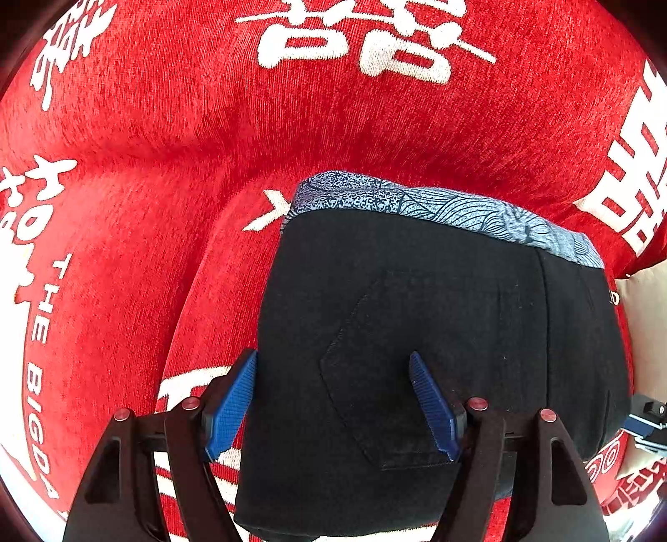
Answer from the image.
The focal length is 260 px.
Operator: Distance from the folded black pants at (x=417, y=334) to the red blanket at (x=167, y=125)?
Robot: I'd say 0.268 m.
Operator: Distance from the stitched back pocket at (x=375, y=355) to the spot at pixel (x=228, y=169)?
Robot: I'd say 0.224 m.
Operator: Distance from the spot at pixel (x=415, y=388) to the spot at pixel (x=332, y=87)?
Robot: I'd say 0.201 m.
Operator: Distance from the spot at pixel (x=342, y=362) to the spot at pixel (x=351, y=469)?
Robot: I'd say 0.050 m.
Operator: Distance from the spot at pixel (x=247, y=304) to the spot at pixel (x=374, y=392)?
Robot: I'd say 0.113 m.
